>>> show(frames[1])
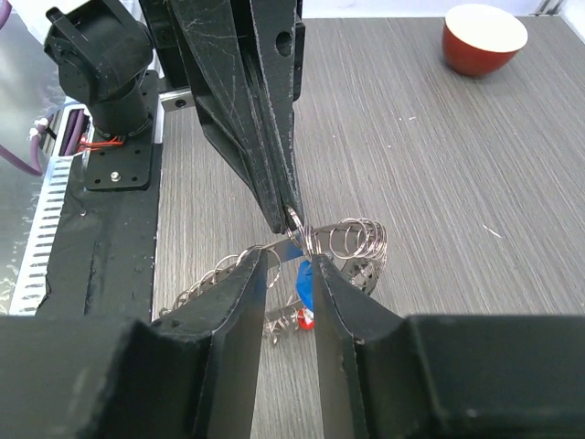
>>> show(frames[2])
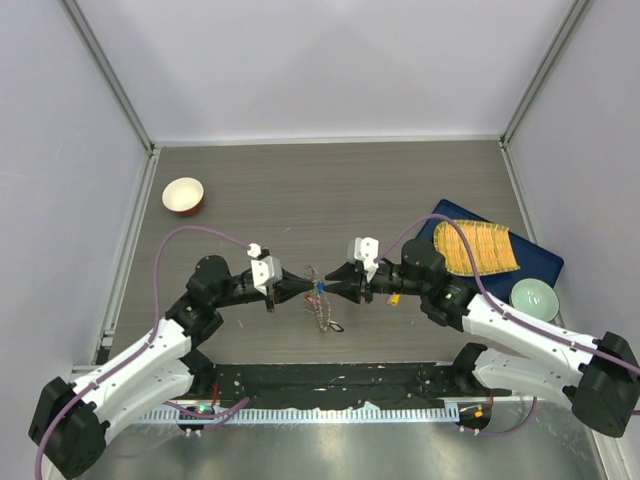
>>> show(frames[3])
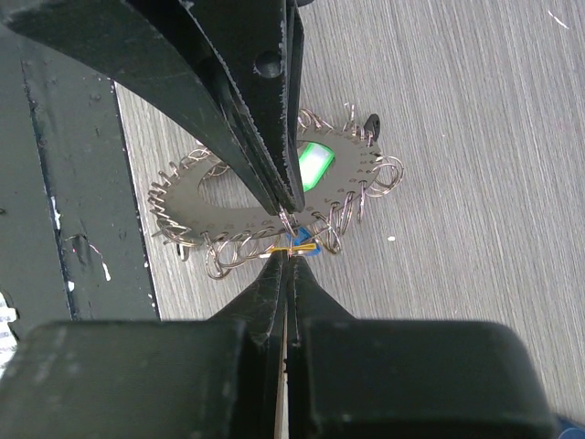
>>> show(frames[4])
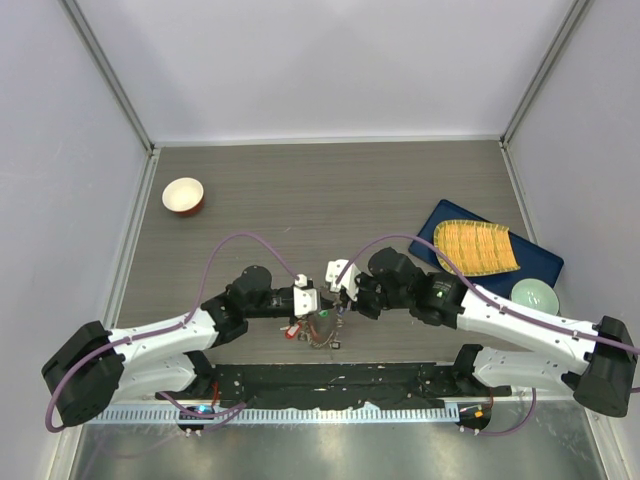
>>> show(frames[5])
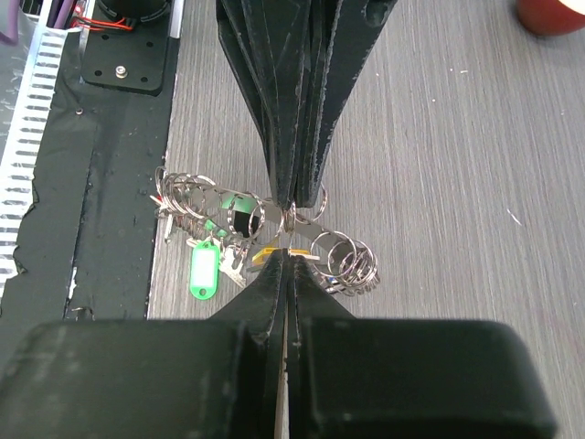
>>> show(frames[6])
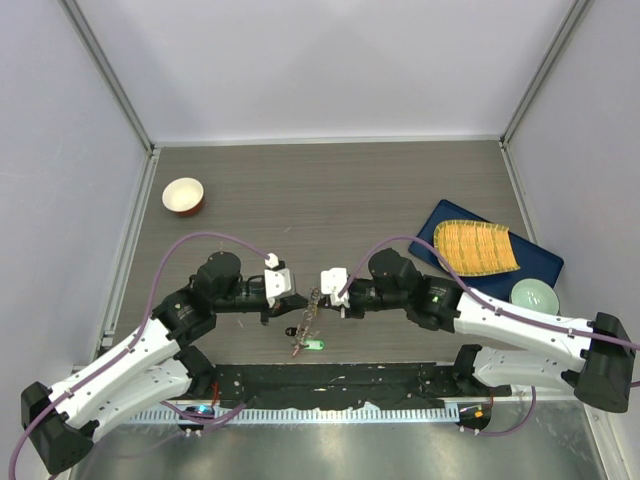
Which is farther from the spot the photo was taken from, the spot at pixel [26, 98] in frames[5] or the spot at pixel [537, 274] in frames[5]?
spot at pixel [537, 274] in frames[5]
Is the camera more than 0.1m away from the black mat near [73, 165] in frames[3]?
yes
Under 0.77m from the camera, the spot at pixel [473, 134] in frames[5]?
yes
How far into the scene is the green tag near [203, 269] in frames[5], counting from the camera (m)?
0.306
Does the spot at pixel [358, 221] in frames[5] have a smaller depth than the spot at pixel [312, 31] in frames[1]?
yes
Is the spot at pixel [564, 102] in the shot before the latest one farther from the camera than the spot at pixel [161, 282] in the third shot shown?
yes
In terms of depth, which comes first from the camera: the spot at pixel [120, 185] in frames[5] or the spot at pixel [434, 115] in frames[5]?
spot at pixel [120, 185] in frames[5]
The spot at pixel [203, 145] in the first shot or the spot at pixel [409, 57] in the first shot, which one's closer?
spot at pixel [203, 145] in the first shot
